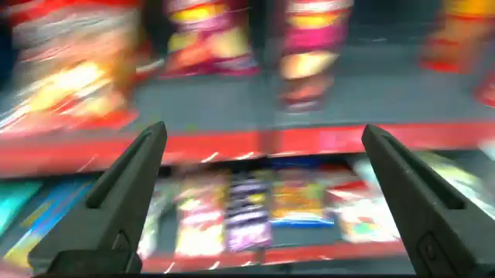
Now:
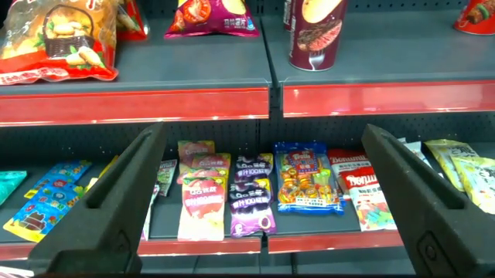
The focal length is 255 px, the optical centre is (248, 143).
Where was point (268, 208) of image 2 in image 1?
[262, 223]
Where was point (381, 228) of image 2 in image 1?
[369, 239]
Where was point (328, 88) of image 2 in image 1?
[314, 130]
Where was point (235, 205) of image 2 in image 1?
[231, 220]
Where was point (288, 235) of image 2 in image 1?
[282, 248]
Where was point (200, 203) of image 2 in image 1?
[199, 219]
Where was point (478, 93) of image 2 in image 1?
[442, 132]
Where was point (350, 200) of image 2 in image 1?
[340, 213]
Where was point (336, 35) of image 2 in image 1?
[320, 83]
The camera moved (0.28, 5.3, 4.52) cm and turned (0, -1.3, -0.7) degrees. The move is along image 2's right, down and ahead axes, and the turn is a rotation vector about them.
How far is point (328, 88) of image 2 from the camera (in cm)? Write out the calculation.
Match in image 1: (314, 130)
Lens distortion: small
Without the rotation = (314, 130) rotated by (0, 1.3, 0.7) degrees = (320, 131)
Parallax in y = 131 - 88 = 43 px
Pixels from centre = 131 - 143 = -12 px
Depth = (focal length × move down - pixels from centre × move ahead) / parallax = (255 × 5.3 - (-12) × 4.52) / 43 = (1351.5 - (-54.24)) / 43 = 1405.74 / 43 = 32.7 cm
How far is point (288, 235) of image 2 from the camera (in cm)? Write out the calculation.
Match in image 1: (282, 248)
Lens distortion: small
Without the rotation = (282, 248) rotated by (0, 1.3, 0.7) degrees = (287, 249)
Parallax in y = 249 - 235 = 14 px
Pixels from centre = 249 - 143 = 106 px
Depth = (focal length × move down - pixels from centre × move ahead) / parallax = (255 × 5.3 - 106 × 4.52) / 14 = (1351.5 - 479.12) / 14 = 872.38 / 14 = 62.3 cm
